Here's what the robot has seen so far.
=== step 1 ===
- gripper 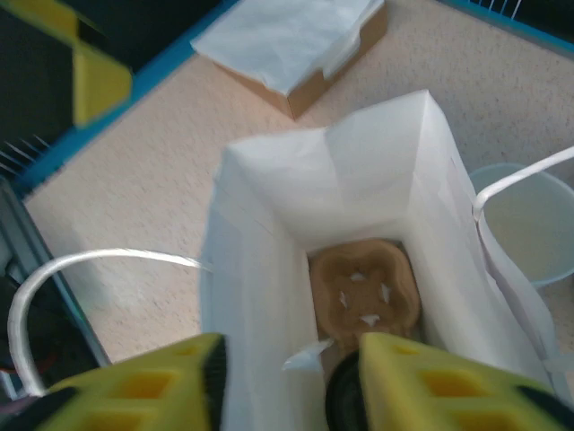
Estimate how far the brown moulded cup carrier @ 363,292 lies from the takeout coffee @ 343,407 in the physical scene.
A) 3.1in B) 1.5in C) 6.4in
C
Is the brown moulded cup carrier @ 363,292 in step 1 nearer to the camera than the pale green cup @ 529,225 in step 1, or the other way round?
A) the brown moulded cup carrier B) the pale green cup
B
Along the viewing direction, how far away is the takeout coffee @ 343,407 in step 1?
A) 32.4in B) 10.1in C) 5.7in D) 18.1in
B
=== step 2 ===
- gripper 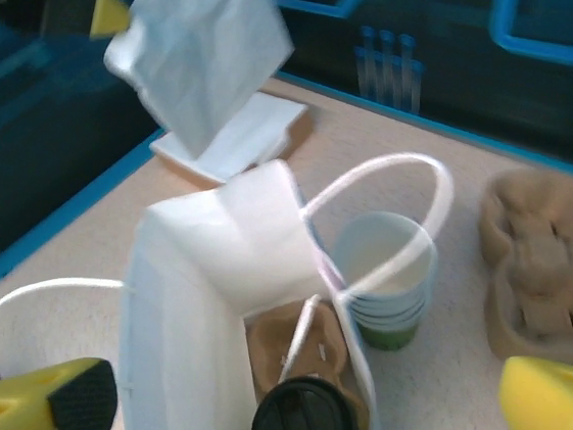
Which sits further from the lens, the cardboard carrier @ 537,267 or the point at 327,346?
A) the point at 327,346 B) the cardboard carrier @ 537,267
A
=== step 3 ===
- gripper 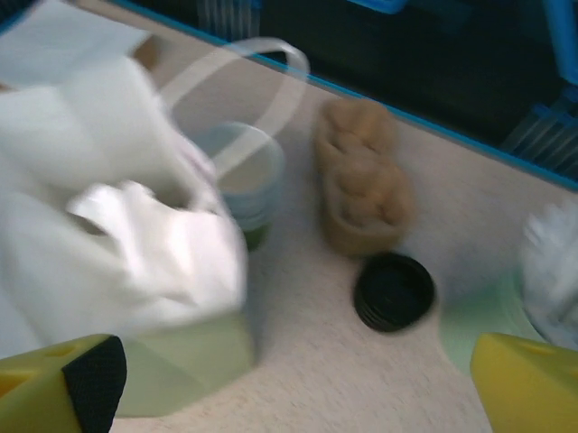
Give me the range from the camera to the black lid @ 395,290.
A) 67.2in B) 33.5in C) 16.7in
C
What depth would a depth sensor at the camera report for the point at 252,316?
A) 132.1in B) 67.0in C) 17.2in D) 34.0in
C
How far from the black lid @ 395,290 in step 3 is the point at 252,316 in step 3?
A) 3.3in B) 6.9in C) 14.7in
B
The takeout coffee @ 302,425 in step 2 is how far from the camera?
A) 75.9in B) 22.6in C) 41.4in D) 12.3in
D
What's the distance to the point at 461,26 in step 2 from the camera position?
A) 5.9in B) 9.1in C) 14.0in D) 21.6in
D
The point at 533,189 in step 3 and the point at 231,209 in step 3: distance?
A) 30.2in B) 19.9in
B
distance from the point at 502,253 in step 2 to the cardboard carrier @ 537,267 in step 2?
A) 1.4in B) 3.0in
A
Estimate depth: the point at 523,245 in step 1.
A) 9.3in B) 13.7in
A
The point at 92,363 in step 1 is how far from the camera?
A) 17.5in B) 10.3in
A
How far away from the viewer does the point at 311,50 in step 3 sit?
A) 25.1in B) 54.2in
A
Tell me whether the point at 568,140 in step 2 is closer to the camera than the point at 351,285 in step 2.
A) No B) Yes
A
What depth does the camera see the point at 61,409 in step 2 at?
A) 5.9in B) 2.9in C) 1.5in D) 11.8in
B
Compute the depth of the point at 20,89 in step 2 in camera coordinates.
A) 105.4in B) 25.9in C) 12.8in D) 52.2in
B
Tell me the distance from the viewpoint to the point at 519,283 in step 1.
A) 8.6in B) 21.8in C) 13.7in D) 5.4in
D
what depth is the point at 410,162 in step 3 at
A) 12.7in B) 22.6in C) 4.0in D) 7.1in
B
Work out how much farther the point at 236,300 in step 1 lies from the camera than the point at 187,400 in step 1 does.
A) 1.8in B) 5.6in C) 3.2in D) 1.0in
B
